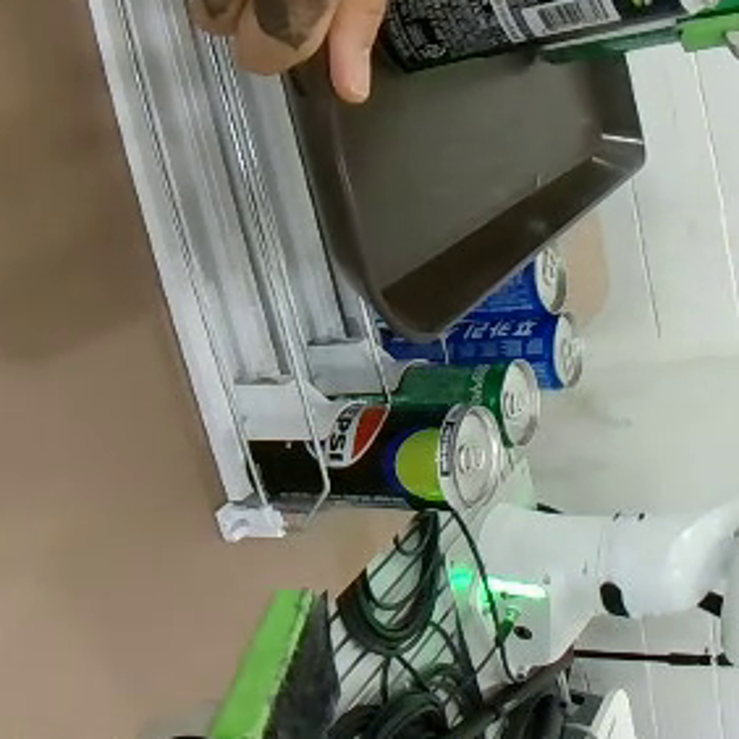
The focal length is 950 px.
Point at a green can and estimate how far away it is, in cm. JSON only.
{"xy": [501, 386], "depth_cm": 52.2}
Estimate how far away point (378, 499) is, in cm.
48.5
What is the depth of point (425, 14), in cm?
44.7
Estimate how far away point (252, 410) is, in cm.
51.8
